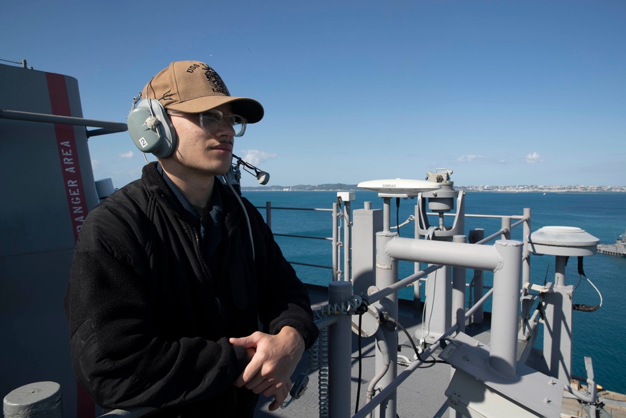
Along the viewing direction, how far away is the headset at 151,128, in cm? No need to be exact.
The headset at 151,128 sits about 99 cm away.

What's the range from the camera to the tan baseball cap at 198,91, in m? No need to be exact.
Maybe 1.00 m.

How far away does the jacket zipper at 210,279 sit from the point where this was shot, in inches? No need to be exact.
Approximately 37 in.

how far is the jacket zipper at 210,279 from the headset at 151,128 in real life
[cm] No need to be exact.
It comes to 36 cm.

